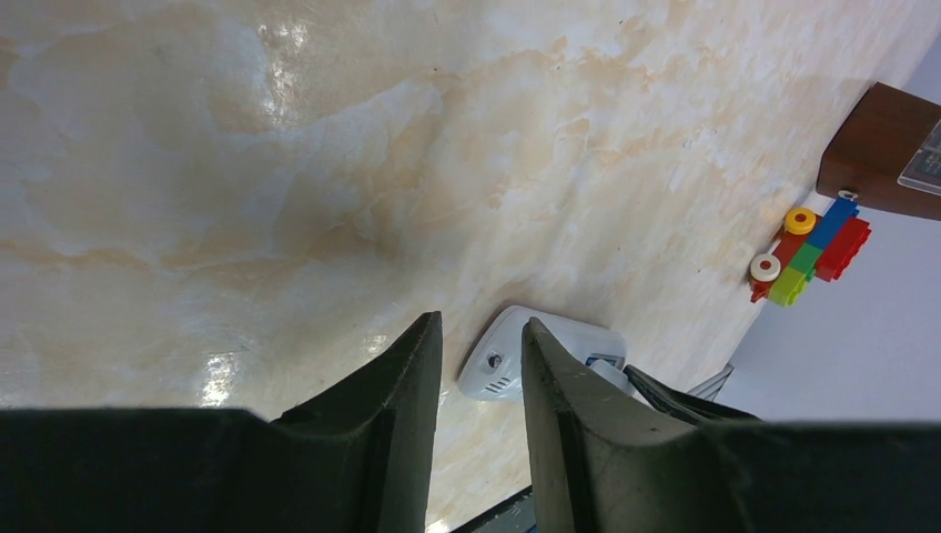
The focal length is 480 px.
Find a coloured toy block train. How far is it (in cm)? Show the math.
Pixel: (821, 241)
Opposite edges: (772, 300), (848, 198)
Size in the image = √((848 - 772)² + (300 - 198)²) = 127 px
Actual size ≈ 13.5 cm
Distance from the camera = focal length · actual size / size in the image = 480 · 13.5 / 127 = 51.0 cm
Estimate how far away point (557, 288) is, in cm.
23.2
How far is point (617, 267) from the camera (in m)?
0.269
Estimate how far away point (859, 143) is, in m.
0.472
